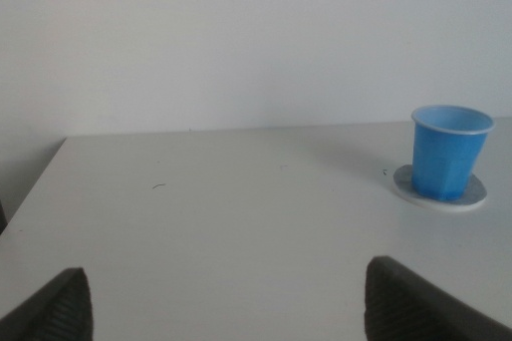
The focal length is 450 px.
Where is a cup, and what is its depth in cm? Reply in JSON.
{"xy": [452, 128], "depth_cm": 45.0}
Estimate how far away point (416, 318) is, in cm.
9.2
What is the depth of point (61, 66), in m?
0.612
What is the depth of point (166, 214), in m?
0.466
